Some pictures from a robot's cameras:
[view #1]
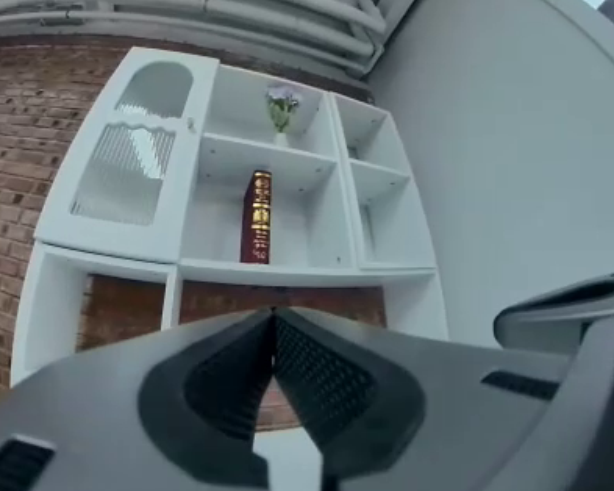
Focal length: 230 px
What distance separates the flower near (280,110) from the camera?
About 65.8 centimeters.

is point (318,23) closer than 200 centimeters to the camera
Yes.

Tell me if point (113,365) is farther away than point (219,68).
No.

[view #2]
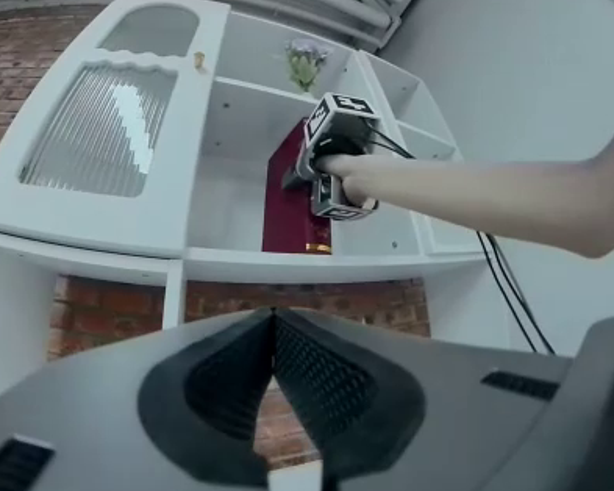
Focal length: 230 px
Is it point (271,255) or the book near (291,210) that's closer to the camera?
Point (271,255).

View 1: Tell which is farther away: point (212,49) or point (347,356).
Point (212,49).

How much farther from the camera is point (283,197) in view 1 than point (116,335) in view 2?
40.0 centimeters.

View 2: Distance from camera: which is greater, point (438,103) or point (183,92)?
Point (438,103).

